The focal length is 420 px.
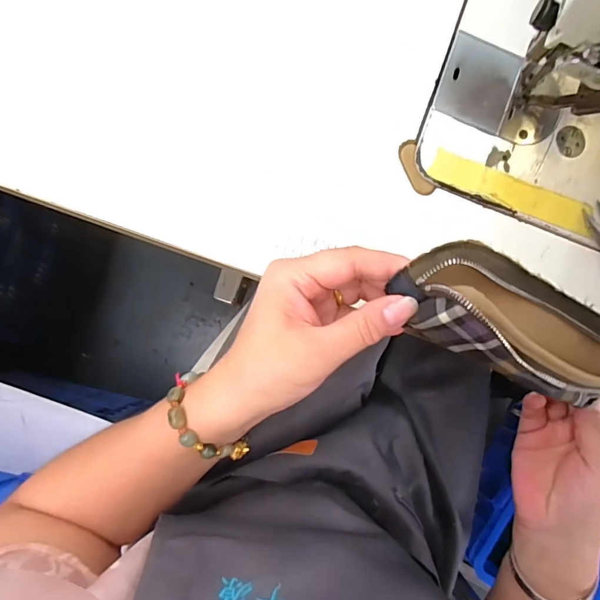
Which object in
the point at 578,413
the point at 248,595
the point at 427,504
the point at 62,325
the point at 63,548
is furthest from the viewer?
the point at 62,325

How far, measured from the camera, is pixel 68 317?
3.526 feet

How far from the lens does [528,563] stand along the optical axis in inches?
10.74

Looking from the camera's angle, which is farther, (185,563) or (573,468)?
(573,468)

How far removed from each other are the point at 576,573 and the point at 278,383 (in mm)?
248

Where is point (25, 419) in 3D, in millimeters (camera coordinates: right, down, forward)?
(-408, 185, 637)

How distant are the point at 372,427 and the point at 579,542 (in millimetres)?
190

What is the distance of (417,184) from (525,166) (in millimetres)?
88

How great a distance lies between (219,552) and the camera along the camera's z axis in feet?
0.773

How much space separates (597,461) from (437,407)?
20.6 centimetres

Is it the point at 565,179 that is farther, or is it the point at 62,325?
the point at 62,325

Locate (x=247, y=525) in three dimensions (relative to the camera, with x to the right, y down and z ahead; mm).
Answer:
(-34, 153, 270)

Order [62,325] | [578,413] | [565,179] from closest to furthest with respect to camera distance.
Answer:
[578,413] < [565,179] < [62,325]

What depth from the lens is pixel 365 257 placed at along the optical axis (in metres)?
0.230

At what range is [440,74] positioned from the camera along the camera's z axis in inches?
13.18

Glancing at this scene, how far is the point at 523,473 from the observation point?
0.293m

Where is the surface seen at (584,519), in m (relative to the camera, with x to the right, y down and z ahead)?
(0.191, 0.147, 0.252)

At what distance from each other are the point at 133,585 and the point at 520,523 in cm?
26.2

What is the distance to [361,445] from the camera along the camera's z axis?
38.0cm

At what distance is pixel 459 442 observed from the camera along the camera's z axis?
47.8cm

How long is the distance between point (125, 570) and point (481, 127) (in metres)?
0.383

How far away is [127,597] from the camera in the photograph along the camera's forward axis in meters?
0.201

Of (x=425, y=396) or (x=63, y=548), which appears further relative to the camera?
(x=425, y=396)
